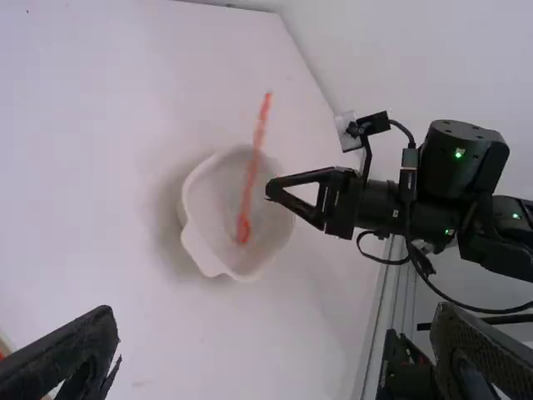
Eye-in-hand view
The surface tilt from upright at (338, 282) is 90°.
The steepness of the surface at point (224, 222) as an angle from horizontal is 0°.
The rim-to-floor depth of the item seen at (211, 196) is 4.0 centimetres.
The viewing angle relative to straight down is 55°.
